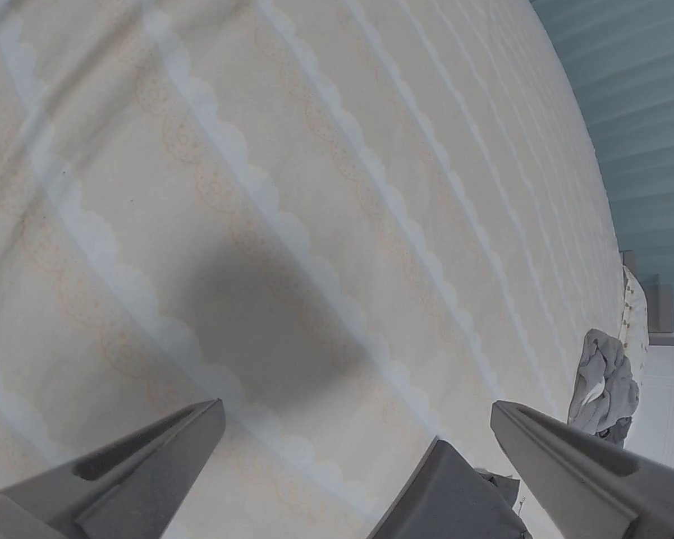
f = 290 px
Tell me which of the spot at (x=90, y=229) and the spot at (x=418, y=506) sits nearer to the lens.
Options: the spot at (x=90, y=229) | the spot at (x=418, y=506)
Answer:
the spot at (x=90, y=229)
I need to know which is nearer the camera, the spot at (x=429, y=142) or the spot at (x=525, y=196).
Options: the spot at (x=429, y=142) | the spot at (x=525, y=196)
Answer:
the spot at (x=429, y=142)
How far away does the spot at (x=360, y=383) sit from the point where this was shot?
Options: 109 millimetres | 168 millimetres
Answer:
168 millimetres
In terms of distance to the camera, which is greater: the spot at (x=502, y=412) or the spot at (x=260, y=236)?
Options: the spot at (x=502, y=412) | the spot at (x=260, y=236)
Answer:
the spot at (x=260, y=236)
